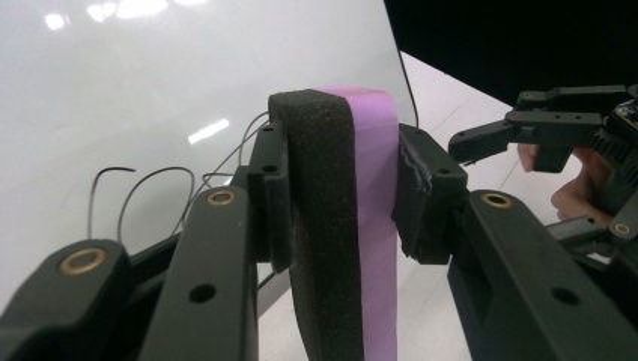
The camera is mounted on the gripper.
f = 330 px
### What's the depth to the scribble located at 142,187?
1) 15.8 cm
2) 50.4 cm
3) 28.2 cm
1

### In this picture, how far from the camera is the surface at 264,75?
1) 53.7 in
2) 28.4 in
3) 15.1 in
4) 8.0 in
4

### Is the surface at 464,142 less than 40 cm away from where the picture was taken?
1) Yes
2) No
1

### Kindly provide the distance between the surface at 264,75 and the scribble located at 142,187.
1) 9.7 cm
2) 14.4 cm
1

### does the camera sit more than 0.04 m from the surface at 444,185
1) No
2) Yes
2

